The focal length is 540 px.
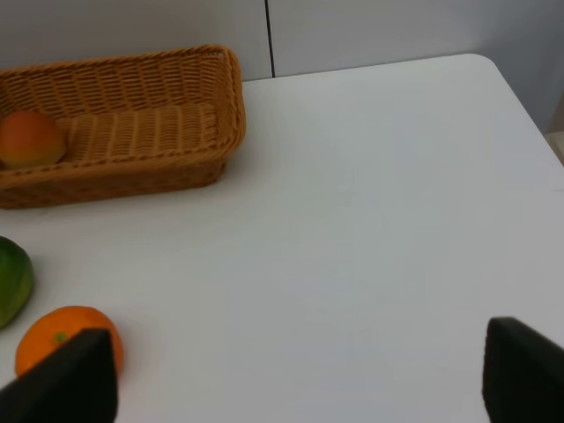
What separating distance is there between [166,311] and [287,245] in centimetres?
12.1

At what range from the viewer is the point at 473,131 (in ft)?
1.910

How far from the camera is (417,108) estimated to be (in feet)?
2.026

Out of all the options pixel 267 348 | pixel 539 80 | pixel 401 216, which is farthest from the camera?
pixel 539 80

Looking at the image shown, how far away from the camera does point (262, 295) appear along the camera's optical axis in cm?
45.1

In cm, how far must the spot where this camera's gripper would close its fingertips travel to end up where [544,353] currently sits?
5.0

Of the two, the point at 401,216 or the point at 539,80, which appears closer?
the point at 401,216

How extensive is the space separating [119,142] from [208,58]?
139mm

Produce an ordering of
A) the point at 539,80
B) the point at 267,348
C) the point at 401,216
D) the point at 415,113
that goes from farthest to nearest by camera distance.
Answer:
1. the point at 539,80
2. the point at 415,113
3. the point at 401,216
4. the point at 267,348

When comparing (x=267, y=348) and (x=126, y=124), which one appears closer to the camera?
(x=267, y=348)

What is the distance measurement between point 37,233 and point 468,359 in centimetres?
40.0

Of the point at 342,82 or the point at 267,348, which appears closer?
the point at 267,348

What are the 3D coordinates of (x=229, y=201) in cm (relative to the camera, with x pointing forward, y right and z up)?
(53.3, -5.4, 1.1)

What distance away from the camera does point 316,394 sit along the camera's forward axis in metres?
0.388

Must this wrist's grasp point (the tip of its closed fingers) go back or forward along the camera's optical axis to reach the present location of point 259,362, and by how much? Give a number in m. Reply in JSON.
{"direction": "forward", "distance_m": 0.289}

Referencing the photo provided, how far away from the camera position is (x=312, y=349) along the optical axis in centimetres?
41.3

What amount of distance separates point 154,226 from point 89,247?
0.061m

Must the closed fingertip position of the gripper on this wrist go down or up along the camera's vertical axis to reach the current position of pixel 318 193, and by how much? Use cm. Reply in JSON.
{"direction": "up", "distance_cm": 4.9}

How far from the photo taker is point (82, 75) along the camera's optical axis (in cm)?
61.5

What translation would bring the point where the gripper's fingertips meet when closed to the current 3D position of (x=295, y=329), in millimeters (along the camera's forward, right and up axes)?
(306, 7, -63)

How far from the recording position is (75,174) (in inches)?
19.02

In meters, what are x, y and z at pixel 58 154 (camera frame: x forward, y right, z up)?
(0.573, -0.239, 0.061)

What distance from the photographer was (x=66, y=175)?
0.483 m

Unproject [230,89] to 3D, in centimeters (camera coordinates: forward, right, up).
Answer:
(57.1, -5.7, 13.0)

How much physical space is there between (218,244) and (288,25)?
29.6cm

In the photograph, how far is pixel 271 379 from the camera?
399mm

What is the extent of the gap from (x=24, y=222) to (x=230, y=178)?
0.673 feet
